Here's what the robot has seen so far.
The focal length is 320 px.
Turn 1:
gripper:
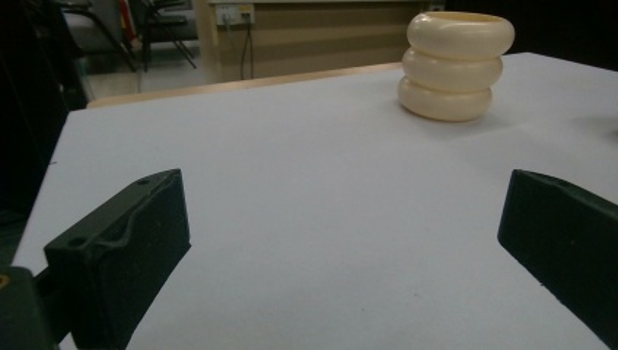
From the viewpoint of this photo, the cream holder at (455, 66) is 308 mm away.
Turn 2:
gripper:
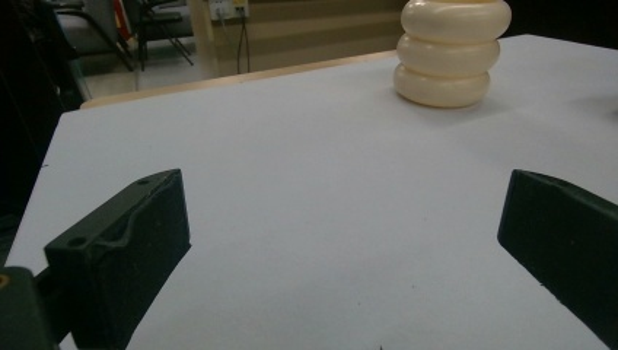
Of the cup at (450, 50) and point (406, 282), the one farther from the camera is the cup at (450, 50).
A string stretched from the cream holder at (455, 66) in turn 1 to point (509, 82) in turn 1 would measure 226 mm.
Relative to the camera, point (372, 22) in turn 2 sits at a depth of 1700 mm.
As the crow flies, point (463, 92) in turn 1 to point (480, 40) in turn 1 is 52 mm.
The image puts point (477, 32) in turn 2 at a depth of 289 mm.
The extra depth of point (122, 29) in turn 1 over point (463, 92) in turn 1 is 2950 mm.
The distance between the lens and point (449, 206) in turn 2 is 204 mm.
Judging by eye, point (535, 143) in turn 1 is 302 mm from the camera.
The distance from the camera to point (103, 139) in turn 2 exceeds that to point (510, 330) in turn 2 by 156 mm.
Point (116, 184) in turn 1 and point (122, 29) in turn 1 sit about 3839 mm from each other.
